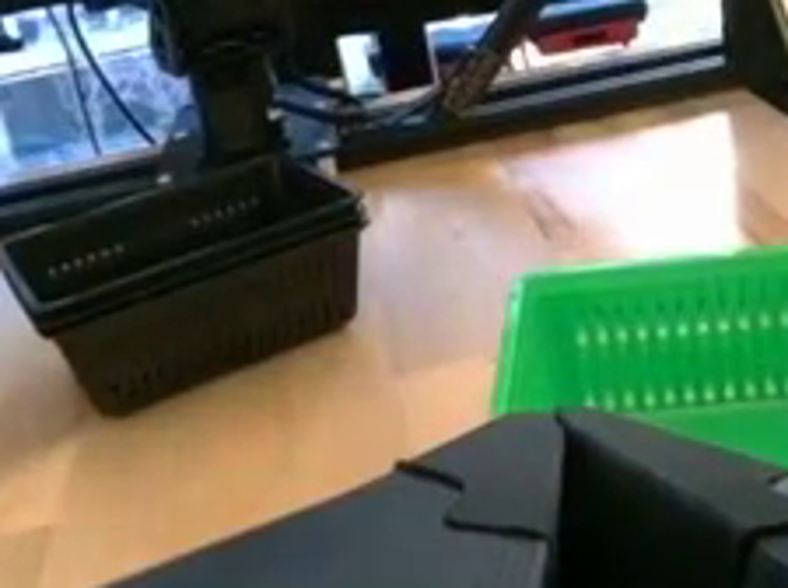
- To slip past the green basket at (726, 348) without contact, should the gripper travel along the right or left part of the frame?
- left
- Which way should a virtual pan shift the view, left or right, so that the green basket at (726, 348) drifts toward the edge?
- left
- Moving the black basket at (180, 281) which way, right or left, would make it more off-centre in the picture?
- left
